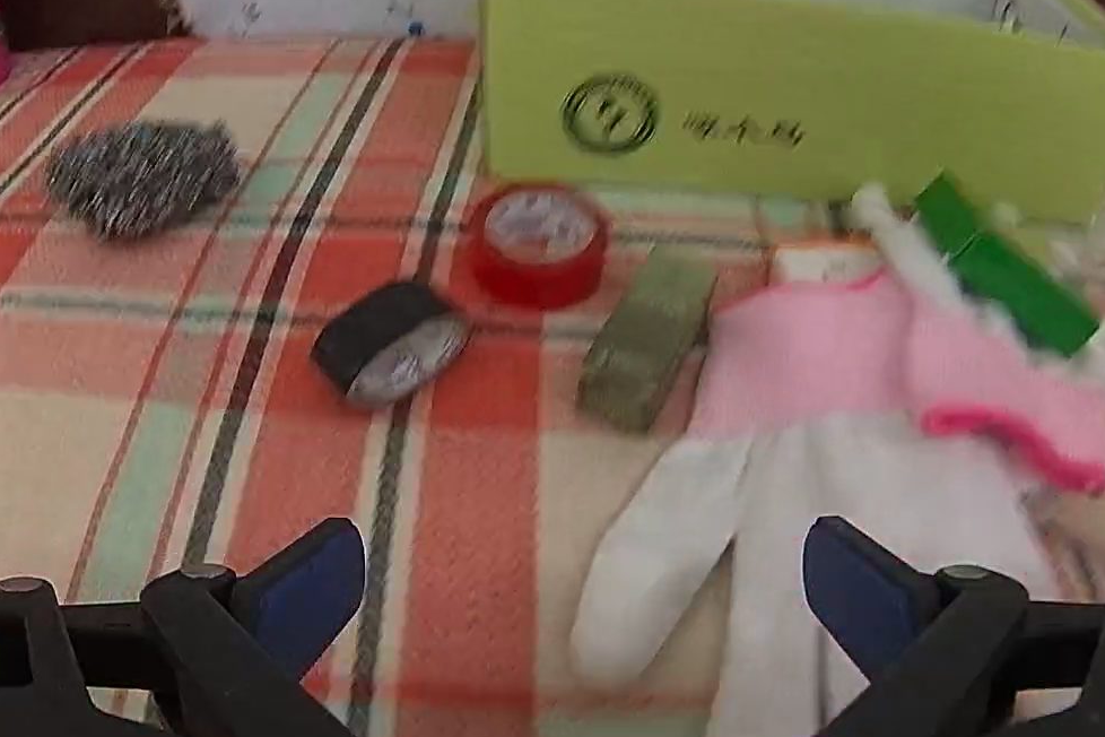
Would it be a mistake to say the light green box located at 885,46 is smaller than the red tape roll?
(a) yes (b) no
(a)
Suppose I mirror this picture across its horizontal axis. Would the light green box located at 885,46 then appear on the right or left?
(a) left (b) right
(b)
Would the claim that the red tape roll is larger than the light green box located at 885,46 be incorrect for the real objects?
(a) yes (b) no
(a)
